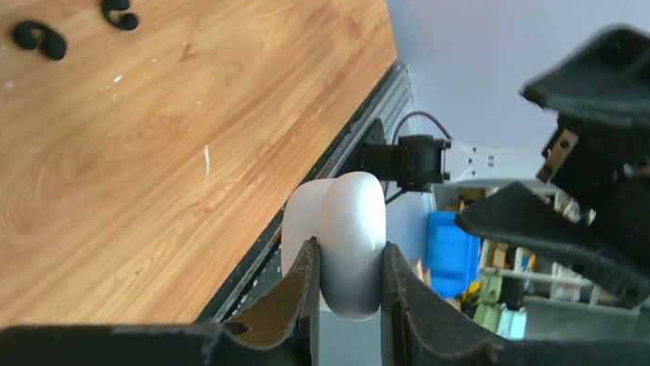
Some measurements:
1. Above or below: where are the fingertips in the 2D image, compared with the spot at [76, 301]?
above
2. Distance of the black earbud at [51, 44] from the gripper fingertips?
0.250 meters
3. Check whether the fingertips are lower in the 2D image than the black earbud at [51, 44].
yes
